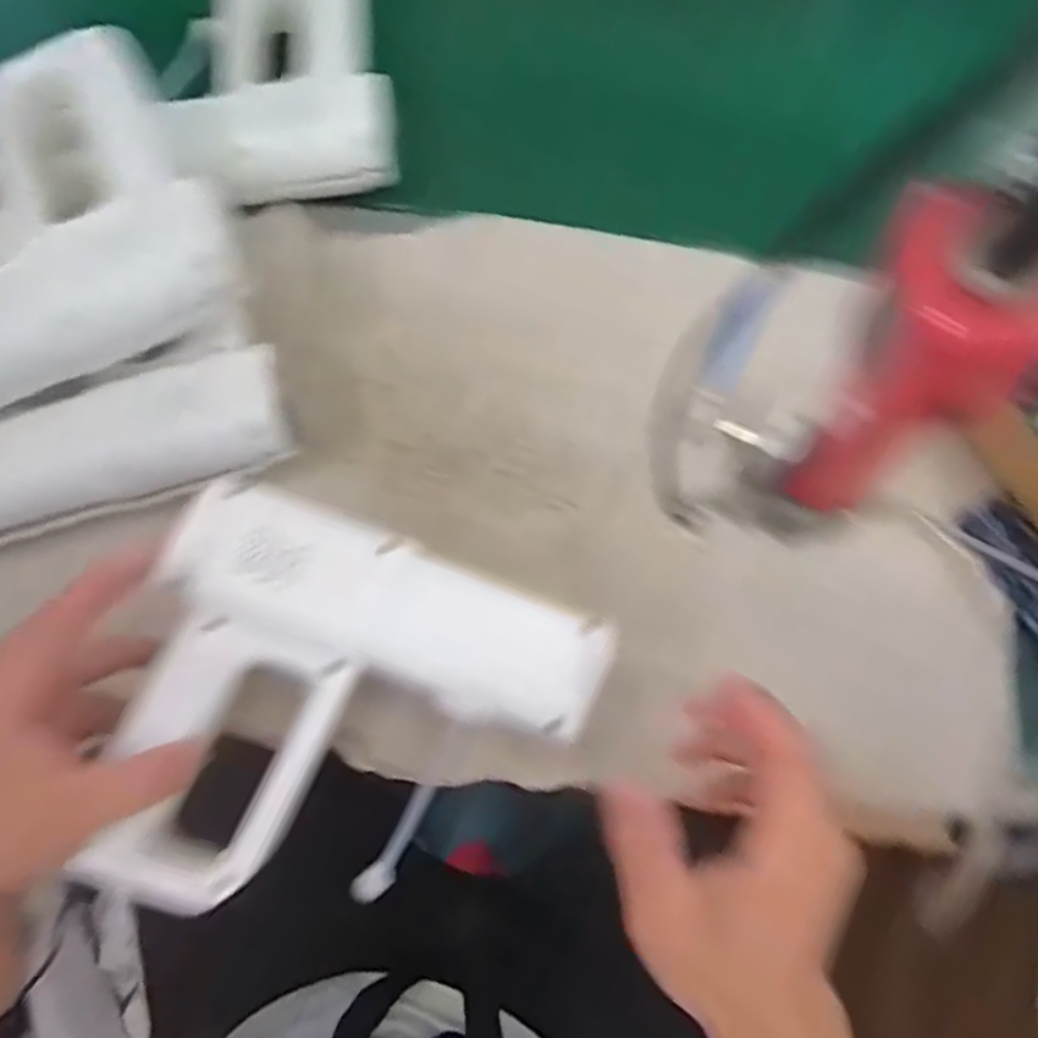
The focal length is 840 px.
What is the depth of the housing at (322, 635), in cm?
37.3
